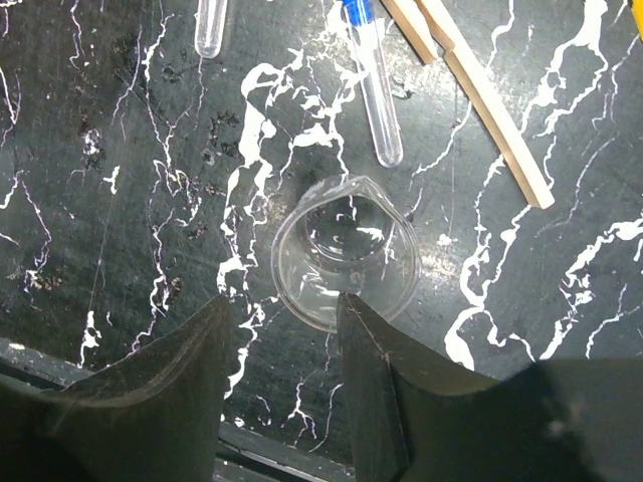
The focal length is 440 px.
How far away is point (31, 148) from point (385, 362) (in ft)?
0.791

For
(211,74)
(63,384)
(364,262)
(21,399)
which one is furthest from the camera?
(63,384)

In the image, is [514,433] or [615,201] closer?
[514,433]

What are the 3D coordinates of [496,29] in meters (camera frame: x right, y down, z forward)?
(0.079, -0.096, 0.204)

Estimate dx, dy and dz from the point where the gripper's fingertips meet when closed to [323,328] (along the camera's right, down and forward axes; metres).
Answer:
(0.019, 0.033, 0.109)

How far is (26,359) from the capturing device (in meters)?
0.276

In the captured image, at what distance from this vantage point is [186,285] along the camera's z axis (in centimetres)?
25.1

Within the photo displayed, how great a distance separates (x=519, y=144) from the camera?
0.206m

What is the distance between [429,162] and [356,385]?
144 millimetres

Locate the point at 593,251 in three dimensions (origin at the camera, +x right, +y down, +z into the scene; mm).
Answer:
(138, 5, 232)

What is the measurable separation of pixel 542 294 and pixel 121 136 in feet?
0.792

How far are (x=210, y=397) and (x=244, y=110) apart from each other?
15.7 centimetres

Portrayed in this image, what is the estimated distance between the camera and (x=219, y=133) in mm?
224

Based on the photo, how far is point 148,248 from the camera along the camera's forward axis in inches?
9.68

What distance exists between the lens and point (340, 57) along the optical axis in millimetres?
210

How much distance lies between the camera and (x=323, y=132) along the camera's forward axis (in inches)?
8.70

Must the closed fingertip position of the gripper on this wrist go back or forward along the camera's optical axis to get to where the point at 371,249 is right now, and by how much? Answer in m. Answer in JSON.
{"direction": "forward", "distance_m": 0.090}

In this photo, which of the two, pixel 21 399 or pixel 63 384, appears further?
pixel 63 384

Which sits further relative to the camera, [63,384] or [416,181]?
[63,384]

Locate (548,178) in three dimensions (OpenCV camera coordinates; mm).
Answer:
(111, -31, 222)

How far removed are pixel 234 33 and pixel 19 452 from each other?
0.212m

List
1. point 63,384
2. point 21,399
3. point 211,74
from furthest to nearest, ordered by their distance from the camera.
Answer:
point 63,384
point 211,74
point 21,399

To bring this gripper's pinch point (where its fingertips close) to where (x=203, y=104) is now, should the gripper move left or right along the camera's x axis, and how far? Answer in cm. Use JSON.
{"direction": "left", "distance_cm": 4.2}

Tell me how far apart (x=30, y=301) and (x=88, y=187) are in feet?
0.296

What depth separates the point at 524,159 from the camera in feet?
0.682

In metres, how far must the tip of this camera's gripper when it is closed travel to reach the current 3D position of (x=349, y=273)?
0.100

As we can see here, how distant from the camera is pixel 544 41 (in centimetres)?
20.4
